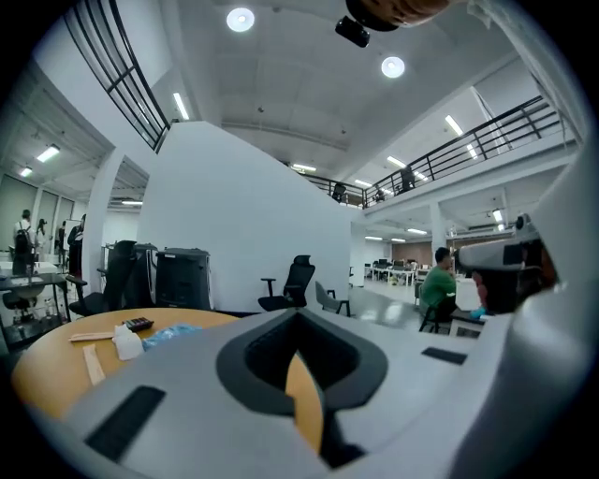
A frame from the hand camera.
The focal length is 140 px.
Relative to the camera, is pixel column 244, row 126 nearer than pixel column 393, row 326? no
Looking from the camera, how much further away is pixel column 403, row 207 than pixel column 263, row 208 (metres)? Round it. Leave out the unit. 0.9
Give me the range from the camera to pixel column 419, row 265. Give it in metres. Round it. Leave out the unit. 6.4
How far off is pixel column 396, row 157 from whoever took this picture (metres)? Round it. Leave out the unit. 5.3
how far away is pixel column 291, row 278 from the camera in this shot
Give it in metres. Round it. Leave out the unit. 2.2
